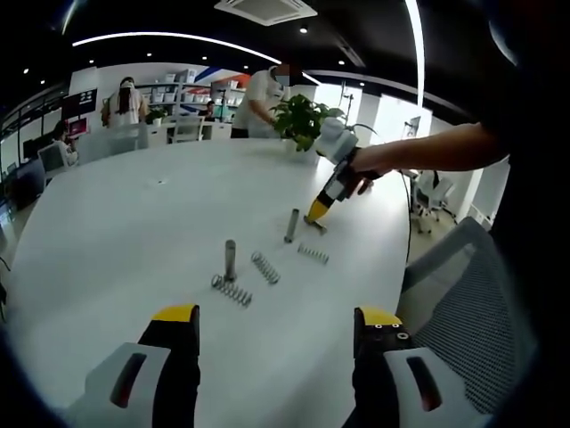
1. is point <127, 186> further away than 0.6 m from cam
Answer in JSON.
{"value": false}
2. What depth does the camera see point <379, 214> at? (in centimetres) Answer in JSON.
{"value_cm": 50.3}
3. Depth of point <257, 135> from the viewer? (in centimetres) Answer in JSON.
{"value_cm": 143.2}
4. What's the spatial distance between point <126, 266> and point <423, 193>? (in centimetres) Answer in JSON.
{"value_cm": 329.2}
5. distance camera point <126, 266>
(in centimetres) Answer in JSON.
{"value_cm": 19.3}
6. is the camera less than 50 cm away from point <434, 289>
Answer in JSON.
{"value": true}
